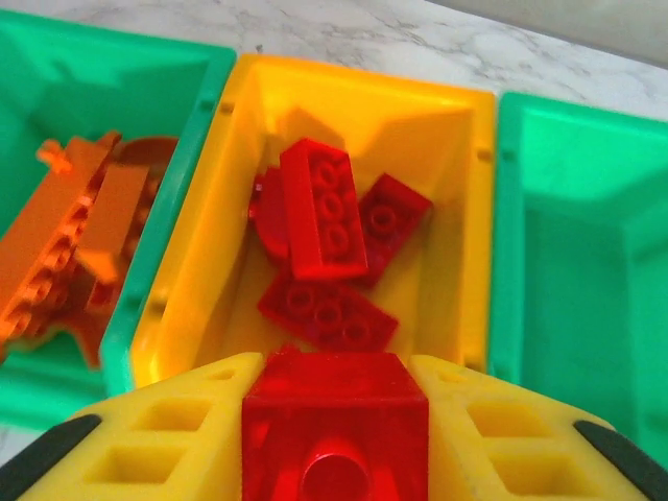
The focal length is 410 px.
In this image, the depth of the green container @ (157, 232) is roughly 15.6 centimetres.
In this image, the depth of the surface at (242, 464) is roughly 7.0 centimetres.
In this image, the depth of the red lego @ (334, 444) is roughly 7.0 centimetres.
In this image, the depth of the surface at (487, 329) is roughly 14.6 centimetres.
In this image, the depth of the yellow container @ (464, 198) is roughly 17.0 centimetres.
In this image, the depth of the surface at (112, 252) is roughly 16.9 centimetres.
